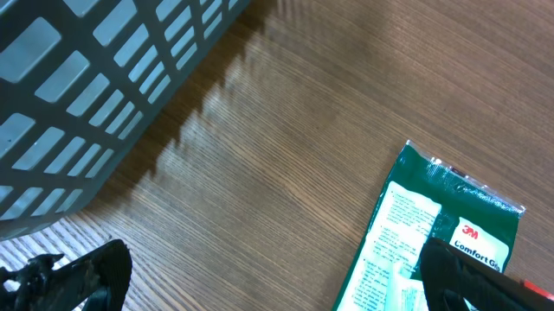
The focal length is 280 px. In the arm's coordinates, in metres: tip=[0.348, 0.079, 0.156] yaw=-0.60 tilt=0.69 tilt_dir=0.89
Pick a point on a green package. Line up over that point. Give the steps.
Green package: at (435, 203)
Going straight down, the gripper lands at: (263, 233)
Gap right in the image: about 0.162 m
Gap up in the image: about 0.029 m
Image right, in the arm's axes = (cos(yaw), sin(yaw)) = (cos(-0.60), sin(-0.60)) = (0.825, -0.565)
Image up, in the arm's axes = (-sin(yaw), cos(yaw)) = (0.565, 0.825)
Move = gap right * image right + gap up * image up = 0.162 * (0.825, -0.565) + 0.029 * (0.565, 0.825) = (0.150, -0.068) m
Target = tip + move = (0.348, 0.079) + (0.150, -0.068) = (0.498, 0.011) m
Length of the move = sqrt(0.150^2 + (-0.068)^2) = 0.165 m
Lined up already (within 0.02 m)? 0.165 >= 0.02, so no
